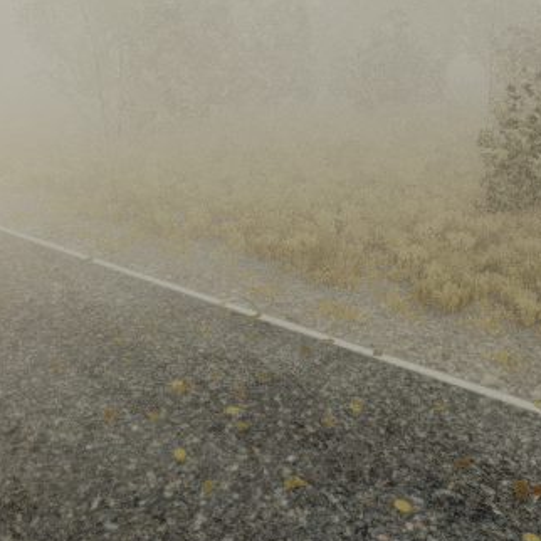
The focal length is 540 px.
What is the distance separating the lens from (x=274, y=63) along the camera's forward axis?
25261mm

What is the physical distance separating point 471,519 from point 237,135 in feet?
55.6

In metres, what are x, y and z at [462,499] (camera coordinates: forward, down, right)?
(4.80, 1.94, 1.67)

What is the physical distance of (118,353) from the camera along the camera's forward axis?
7047mm

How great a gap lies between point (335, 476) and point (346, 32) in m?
31.3

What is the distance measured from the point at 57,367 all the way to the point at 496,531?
5.04m

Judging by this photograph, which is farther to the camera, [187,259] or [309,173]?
[309,173]

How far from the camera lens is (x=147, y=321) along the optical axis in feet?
25.5

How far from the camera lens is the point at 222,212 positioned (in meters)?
12.3

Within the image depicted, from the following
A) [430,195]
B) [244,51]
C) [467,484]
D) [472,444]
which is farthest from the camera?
[244,51]

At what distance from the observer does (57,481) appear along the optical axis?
5.18 meters

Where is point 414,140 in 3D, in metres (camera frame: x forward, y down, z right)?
(18.88, -4.76, 5.24)

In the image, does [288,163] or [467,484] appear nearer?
[467,484]

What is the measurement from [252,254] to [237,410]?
15.7 feet

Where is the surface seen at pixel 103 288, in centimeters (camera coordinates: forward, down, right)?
(885, 24, -267)

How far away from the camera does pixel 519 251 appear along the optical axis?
31.8ft

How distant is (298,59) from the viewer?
2548 centimetres

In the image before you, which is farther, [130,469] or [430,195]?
[430,195]

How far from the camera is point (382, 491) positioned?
16.1 feet

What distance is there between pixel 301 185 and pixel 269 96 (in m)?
13.6

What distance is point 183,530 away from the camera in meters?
4.65

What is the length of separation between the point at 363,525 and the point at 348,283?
479cm

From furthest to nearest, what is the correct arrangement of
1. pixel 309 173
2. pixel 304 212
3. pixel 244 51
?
1. pixel 244 51
2. pixel 309 173
3. pixel 304 212
